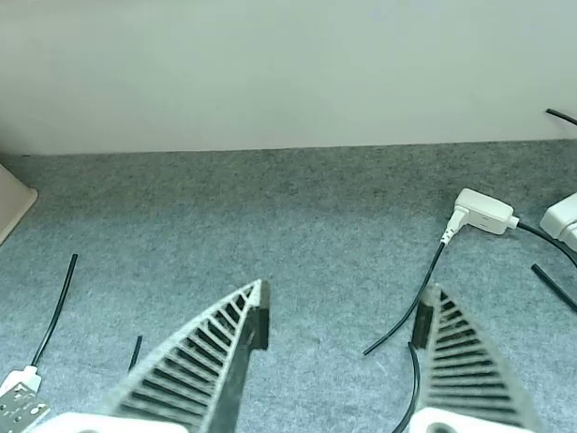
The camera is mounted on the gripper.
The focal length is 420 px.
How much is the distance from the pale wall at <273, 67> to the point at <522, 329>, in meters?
Roughly 0.335 m.
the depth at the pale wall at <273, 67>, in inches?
About 17.2 in.
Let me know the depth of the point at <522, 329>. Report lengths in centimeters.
Around 34.2 cm.
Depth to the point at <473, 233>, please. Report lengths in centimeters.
Roughly 40.1 cm from the viewpoint.
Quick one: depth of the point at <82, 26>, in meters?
Around 0.445 m.
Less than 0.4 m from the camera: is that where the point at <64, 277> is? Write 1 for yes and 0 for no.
0
